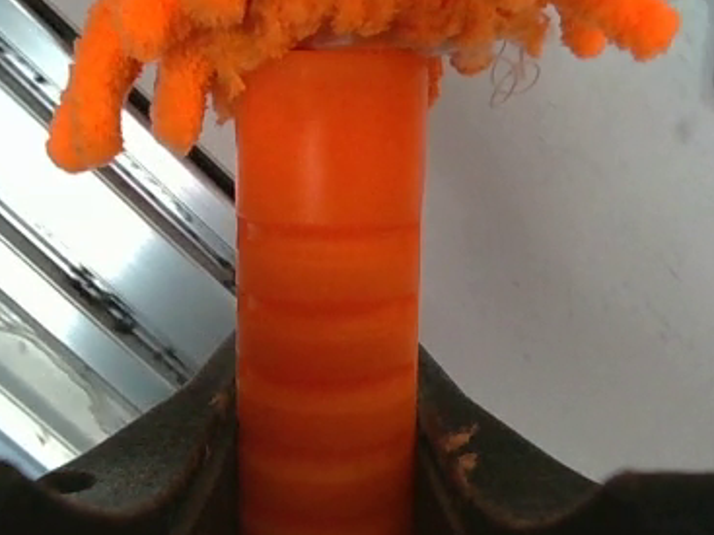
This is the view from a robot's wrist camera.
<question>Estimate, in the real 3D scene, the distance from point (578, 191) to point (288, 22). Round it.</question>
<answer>~16 cm</answer>
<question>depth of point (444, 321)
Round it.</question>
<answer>It's 22 cm away.</answer>
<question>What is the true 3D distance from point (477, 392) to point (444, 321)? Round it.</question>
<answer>They're about 2 cm apart.</answer>
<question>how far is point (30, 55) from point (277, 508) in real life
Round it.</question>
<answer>roughly 15 cm</answer>
